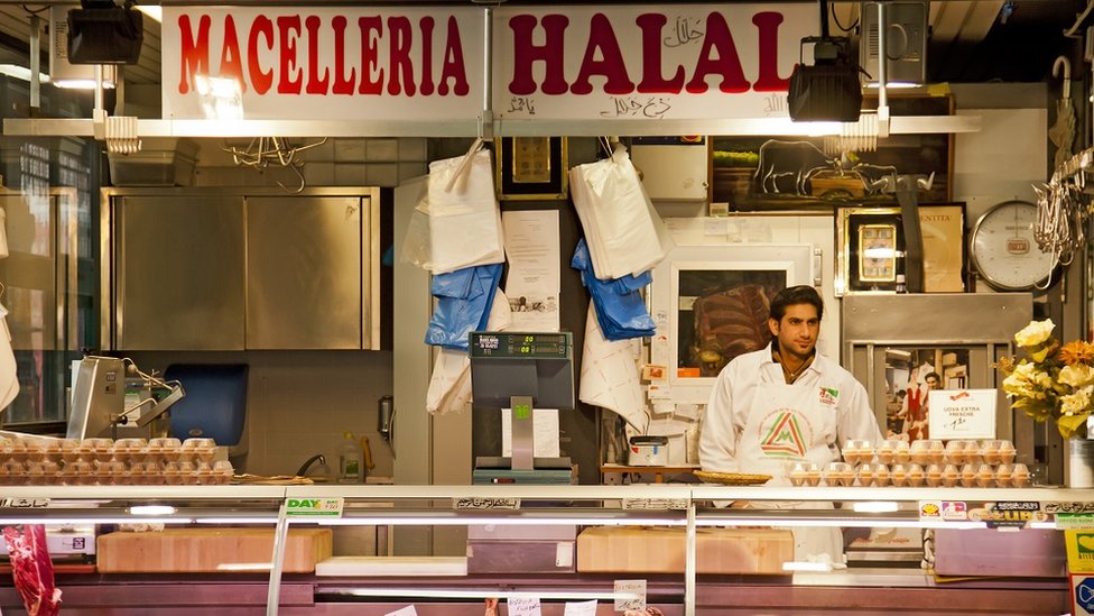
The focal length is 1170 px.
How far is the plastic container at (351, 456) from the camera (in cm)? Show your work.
Endpoints: (349, 432), (351, 480)
Physical size ≈ 29.0 cm
Size in the image = √((351 - 349)² + (480 - 432)²) = 48 px
Distance from the camera = focal length × physical size / size in the image = 1170 × 29.0 / 48 = 706.9 cm
